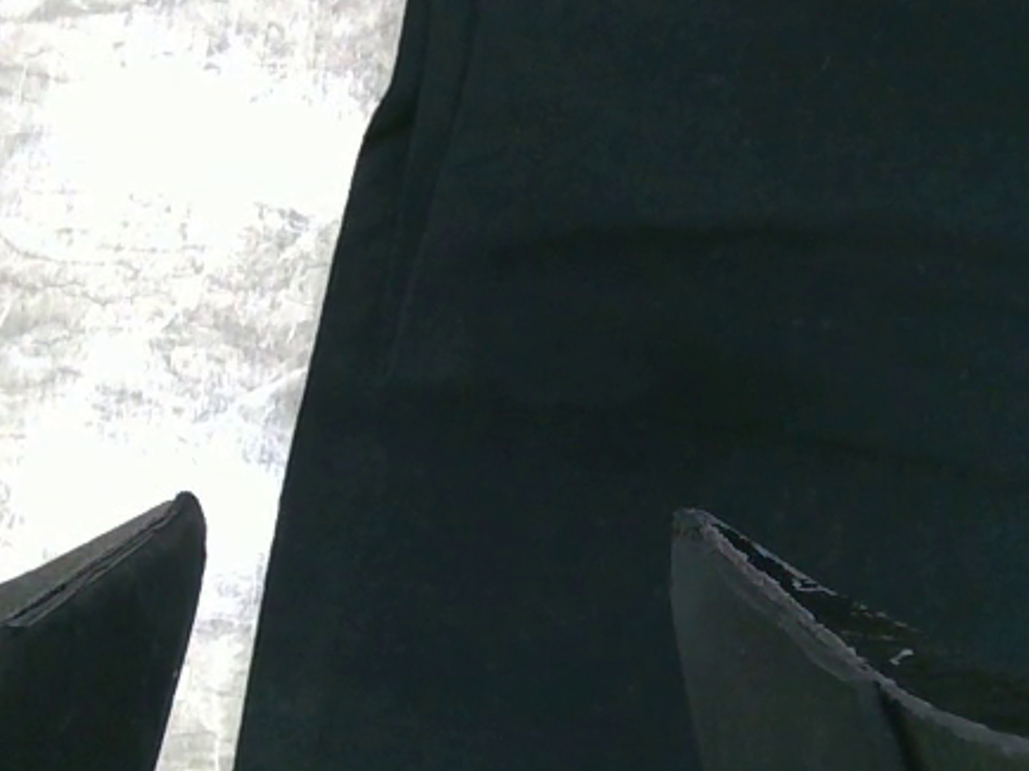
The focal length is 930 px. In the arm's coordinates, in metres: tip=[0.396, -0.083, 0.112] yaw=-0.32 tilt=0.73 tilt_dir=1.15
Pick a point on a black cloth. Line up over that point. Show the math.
Black cloth: at (793, 198)
Spot straight below the gripper: (417, 428)
Error right in the picture ≈ 0.094 m
Error up in the picture ≈ 0.060 m
Picture right, in the arm's axes = (cos(yaw), sin(yaw)) = (cos(-0.32), sin(-0.32)) = (0.949, -0.315)
Picture up, in the arm's axes = (-sin(yaw), cos(yaw)) = (0.315, 0.949)
Move = error right × picture right + error up × picture up = 0.094 × (0.949, -0.315) + 0.060 × (0.315, 0.949) = (0.108, 0.027) m
New position = tip + move = (0.396, -0.083) + (0.108, 0.027) = (0.504, -0.056) m
Distance to move = √(0.108² + 0.027²) = 0.111 m
Lined up before moving (within 0.02 m)? 0.111 ≥ 0.02, so no
